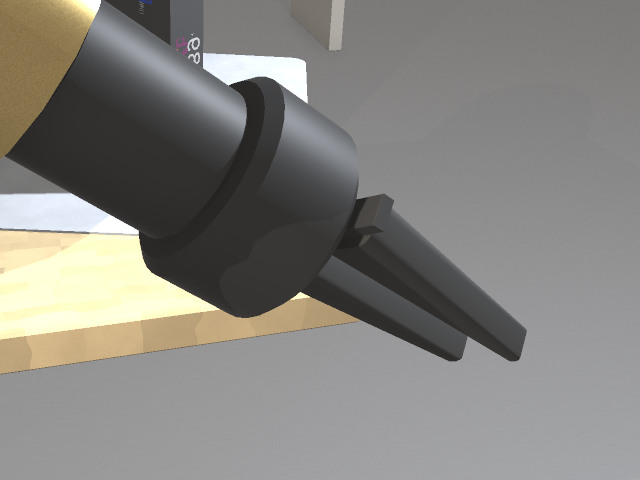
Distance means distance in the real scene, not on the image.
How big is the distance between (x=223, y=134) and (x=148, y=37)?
0.040m

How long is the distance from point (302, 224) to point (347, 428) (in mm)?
1136

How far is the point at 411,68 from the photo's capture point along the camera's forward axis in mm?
2858

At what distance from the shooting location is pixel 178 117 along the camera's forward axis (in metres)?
0.318

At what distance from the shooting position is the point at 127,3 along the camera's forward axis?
689mm

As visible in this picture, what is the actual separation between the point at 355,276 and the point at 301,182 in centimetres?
9.3

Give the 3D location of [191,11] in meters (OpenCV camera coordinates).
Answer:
(-0.090, -0.161, 0.690)

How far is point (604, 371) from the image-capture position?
1598 millimetres

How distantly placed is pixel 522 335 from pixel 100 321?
273 mm

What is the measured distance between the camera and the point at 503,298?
177.6cm

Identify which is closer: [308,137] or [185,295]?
[308,137]

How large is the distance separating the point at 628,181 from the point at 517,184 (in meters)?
0.271

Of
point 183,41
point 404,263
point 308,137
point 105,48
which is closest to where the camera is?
point 105,48

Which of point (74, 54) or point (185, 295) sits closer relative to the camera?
point (74, 54)

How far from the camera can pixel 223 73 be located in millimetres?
970

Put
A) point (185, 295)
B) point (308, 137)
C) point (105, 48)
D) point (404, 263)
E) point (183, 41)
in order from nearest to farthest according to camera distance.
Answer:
point (105, 48), point (308, 137), point (404, 263), point (185, 295), point (183, 41)

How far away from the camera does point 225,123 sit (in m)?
0.329

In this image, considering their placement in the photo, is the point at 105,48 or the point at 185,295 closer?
the point at 105,48

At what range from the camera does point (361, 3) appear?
3.434 meters

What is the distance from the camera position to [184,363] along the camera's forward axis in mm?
1546

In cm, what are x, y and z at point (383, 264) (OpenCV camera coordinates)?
(2.3, 0.9, 35.9)

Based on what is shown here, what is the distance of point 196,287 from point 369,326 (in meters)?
1.335

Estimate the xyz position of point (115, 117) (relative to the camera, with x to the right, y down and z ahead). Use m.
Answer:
(-0.064, -0.038, 0.307)
